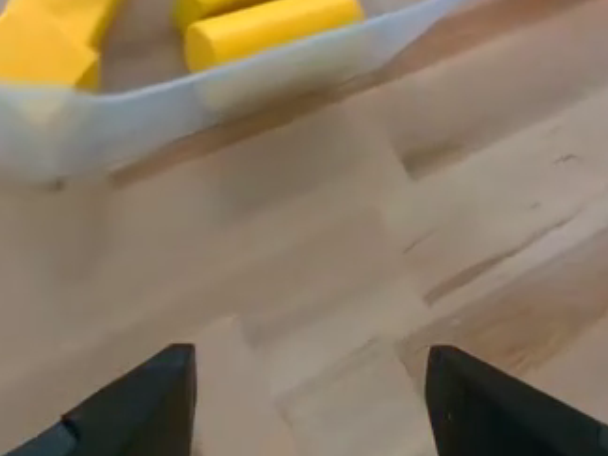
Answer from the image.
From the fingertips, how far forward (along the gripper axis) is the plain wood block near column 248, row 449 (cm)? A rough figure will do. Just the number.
8
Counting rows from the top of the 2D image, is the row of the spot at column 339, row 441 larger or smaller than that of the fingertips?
Larger
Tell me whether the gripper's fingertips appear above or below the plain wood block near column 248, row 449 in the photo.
Above
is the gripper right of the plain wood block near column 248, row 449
Yep
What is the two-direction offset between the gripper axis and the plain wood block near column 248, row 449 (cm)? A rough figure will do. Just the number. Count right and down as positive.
(-2, 7)
